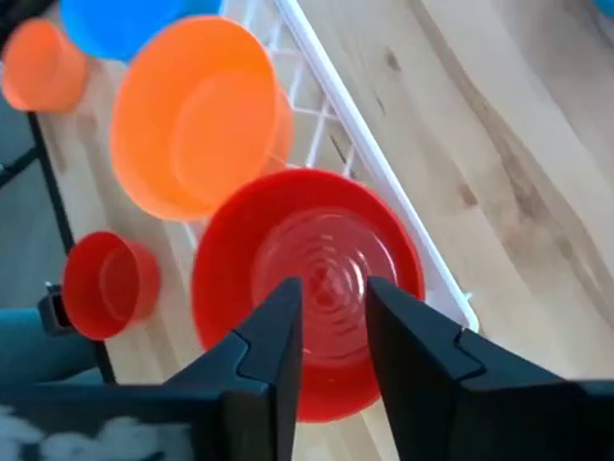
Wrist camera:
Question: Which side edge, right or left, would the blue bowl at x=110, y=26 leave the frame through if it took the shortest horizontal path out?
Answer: left

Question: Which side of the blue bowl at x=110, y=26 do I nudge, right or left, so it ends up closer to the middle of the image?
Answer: left

